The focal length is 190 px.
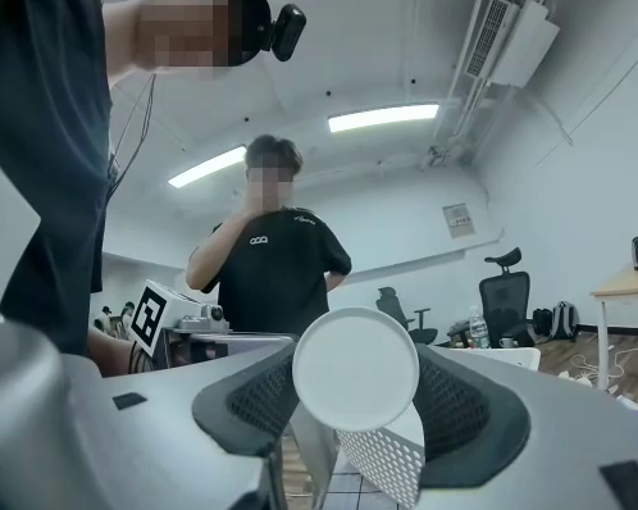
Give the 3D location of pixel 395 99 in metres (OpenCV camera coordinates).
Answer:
(0.908, -2.042, 1.979)

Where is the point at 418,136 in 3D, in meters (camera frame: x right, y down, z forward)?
(1.507, -1.905, 2.518)

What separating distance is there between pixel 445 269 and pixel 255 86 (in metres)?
3.567

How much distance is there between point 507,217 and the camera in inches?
82.98

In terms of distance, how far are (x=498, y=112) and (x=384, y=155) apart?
1845 mm

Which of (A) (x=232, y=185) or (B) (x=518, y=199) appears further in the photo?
(A) (x=232, y=185)

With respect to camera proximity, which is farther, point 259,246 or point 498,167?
point 498,167

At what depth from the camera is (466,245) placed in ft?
8.306

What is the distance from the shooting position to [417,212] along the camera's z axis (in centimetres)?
282.6

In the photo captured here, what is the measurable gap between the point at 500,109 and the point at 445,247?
2.248 metres

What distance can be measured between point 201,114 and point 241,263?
2514 millimetres

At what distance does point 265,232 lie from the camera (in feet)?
2.283

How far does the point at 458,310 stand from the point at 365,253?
1721 mm

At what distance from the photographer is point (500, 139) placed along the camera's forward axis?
1.813 metres

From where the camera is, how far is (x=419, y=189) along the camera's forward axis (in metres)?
2.876

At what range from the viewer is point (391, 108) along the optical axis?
1605 millimetres

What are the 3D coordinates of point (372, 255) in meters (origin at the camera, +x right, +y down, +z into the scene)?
(0.812, 0.011, 2.896)

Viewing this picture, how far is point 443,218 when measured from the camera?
2.698 meters

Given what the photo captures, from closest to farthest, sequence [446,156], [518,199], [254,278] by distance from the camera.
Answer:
[254,278]
[518,199]
[446,156]

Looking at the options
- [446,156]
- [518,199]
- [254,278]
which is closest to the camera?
[254,278]

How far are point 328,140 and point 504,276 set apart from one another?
2.730 m

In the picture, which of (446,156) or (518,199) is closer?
(518,199)

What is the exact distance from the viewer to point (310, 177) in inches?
117.51
